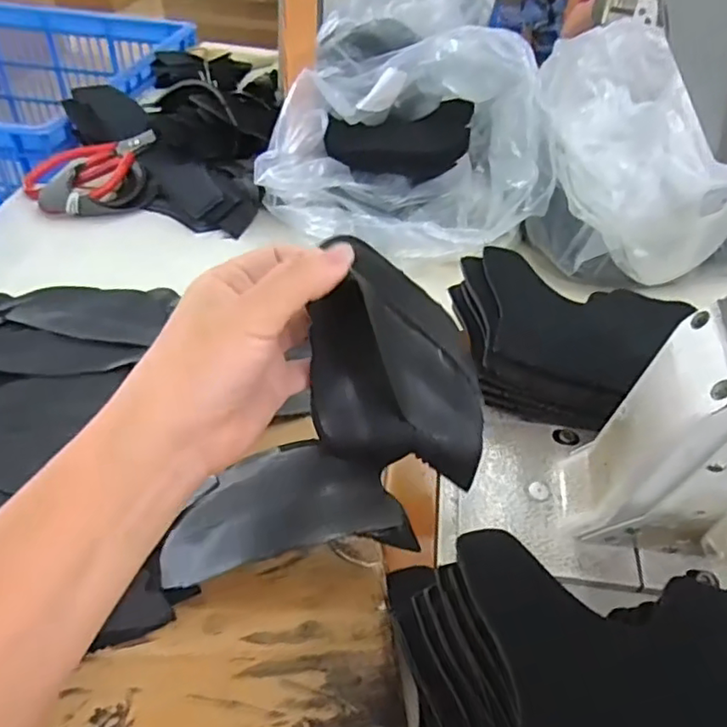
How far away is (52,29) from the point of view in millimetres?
1028

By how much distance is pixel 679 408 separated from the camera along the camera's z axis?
0.263m

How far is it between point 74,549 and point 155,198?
19.08 inches

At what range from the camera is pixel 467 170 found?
0.586 meters

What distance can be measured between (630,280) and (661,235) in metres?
0.051

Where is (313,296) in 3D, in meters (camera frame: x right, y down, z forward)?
(-0.020, -0.027, 0.247)

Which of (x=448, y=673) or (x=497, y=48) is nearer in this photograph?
(x=448, y=673)

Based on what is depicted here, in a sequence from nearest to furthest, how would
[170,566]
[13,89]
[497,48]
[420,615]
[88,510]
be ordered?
[88,510] → [420,615] → [170,566] → [497,48] → [13,89]

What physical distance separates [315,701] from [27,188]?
1.899ft

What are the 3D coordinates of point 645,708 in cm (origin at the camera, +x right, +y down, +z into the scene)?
(11.1, 13.6, 23.8)

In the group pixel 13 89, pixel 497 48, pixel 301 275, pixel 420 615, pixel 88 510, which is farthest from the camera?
pixel 13 89

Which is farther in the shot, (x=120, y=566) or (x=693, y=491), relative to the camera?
(x=693, y=491)

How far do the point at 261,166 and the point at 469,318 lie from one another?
268 millimetres

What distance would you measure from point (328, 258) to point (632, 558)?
24.4 cm

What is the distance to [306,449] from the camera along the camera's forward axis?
1.104 feet

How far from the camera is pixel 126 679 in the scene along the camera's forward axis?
29.1cm

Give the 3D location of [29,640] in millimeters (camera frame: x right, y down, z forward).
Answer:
(-106, 88, 192)

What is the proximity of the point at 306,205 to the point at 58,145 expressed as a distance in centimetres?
35.2

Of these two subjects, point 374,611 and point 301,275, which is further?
point 374,611

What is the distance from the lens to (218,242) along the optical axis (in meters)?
0.572

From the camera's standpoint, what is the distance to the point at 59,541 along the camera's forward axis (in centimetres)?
20.2

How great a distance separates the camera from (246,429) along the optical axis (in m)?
0.246

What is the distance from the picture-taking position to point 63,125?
0.705 m
